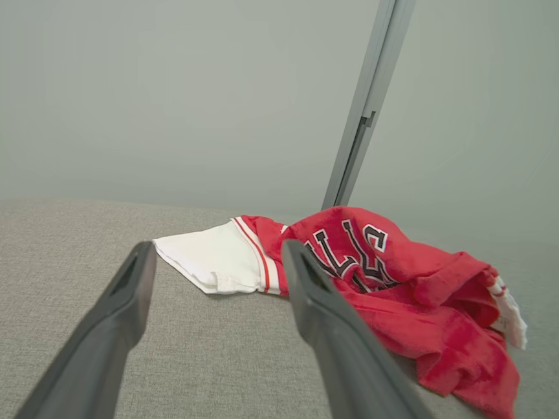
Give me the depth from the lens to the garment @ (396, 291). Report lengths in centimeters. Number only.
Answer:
26.6
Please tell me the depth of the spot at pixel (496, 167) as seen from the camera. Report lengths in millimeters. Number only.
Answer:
857
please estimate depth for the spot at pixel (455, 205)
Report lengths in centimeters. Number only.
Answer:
89.3
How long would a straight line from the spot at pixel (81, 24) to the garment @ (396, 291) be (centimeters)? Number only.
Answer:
69.8
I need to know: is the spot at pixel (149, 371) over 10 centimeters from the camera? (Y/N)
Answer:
Y
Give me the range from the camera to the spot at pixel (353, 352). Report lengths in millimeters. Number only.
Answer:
67
